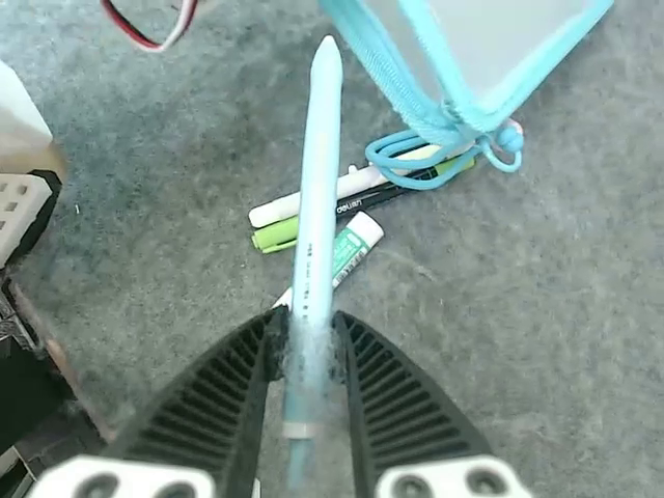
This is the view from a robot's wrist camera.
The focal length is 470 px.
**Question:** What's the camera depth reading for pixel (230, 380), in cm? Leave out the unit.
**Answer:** 10.2

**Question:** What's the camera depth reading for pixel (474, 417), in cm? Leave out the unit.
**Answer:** 29.0

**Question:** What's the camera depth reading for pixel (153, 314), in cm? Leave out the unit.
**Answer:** 25.8

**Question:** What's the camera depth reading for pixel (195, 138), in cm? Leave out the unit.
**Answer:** 26.1

